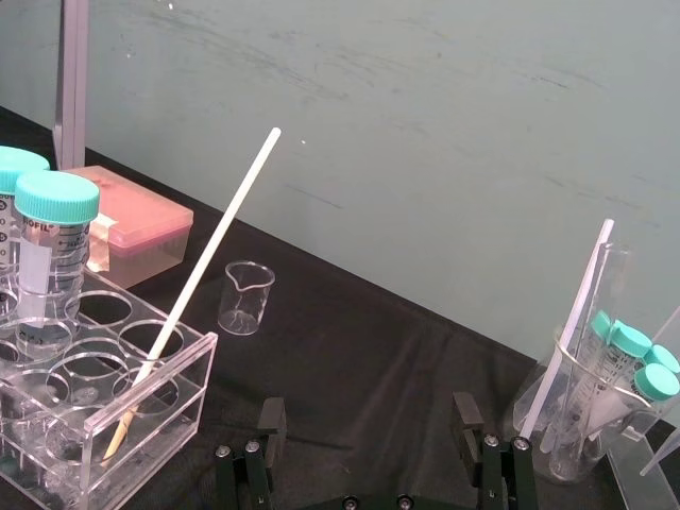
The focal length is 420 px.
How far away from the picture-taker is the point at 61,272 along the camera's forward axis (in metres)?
0.209

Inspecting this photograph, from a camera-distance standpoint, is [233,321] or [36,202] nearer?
[36,202]

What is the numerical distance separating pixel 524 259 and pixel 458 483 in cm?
48.9

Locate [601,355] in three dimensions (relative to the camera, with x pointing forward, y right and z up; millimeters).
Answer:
(290, 180, -66)

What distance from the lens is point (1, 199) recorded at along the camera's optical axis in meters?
0.202

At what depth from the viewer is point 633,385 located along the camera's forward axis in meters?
0.278

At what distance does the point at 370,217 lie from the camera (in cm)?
76.1

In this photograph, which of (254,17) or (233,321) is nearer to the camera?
(233,321)

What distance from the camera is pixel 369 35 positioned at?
2.181 feet

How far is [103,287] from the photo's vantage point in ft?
0.775

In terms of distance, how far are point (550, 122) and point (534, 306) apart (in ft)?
0.982

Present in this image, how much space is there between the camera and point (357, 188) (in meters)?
0.751

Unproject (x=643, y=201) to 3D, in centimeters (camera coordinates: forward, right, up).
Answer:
(61.2, 44.2, 8.9)

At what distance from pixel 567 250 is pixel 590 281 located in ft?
1.333

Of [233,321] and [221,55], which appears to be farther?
[221,55]

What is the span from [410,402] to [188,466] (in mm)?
178

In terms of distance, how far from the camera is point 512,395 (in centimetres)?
39.3
